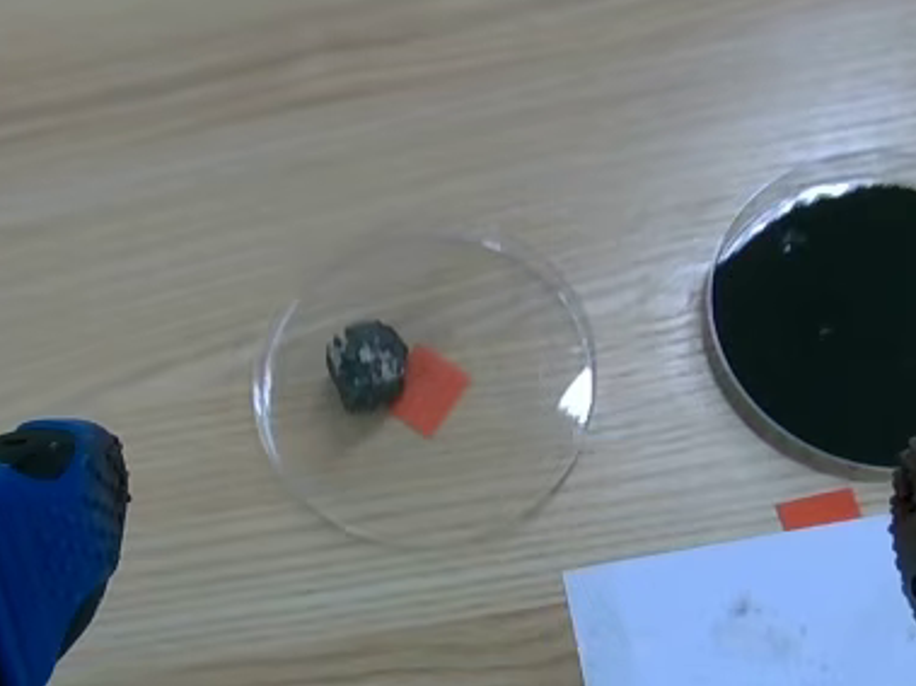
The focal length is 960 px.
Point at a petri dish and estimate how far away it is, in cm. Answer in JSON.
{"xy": [424, 390], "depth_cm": 26.2}
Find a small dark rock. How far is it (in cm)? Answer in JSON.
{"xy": [368, 363], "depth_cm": 24.1}
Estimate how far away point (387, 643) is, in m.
0.245
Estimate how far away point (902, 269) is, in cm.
25.3
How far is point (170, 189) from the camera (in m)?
0.289
